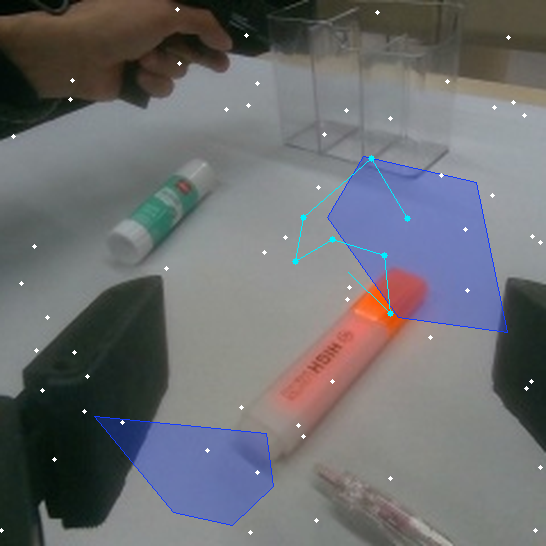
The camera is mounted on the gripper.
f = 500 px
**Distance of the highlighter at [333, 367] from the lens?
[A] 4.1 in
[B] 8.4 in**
[B] 8.4 in

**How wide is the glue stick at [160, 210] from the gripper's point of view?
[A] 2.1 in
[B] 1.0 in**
[B] 1.0 in

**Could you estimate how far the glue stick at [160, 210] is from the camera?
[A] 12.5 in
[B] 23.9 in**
[A] 12.5 in

